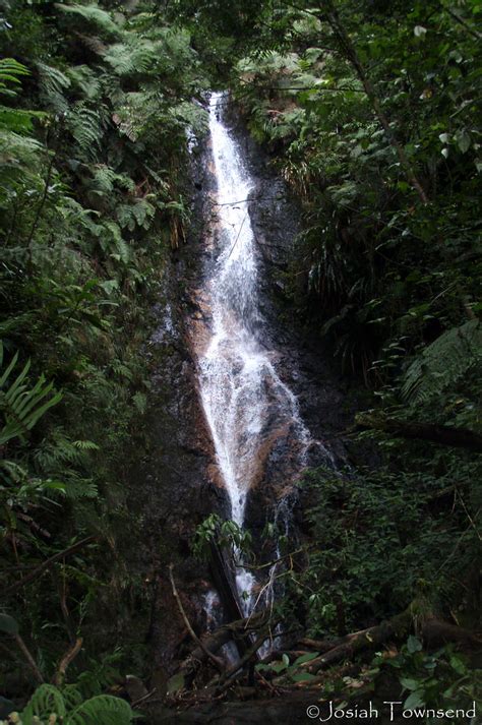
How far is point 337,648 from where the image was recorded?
2.68m

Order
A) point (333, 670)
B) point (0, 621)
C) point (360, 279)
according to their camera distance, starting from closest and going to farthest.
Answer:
point (0, 621) < point (333, 670) < point (360, 279)

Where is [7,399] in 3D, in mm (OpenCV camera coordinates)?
(-715, 112, 1511)

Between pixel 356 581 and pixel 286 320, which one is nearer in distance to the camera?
pixel 356 581

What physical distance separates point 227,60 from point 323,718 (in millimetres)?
4481

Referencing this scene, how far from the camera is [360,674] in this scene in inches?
88.7

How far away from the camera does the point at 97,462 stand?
4562mm

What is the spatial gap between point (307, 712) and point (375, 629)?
0.74m

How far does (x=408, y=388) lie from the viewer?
284 centimetres

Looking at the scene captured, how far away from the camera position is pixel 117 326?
22.8 feet

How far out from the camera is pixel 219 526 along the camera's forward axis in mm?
5770

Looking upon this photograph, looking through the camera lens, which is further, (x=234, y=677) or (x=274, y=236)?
(x=274, y=236)

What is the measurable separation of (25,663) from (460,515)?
320cm

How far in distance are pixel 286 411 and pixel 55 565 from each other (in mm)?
5296

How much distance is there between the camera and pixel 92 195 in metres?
7.28

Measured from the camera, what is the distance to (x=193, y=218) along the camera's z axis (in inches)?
401

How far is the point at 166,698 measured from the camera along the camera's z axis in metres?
2.47

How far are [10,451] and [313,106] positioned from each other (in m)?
2.95

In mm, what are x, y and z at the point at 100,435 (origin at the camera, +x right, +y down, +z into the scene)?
(-1390, 722, 4867)

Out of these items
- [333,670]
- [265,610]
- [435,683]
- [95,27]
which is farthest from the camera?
[95,27]

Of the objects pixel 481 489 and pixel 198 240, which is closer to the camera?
pixel 481 489

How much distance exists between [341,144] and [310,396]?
3807 mm

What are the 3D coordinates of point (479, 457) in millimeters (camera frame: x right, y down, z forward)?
(1696, 673, 3508)
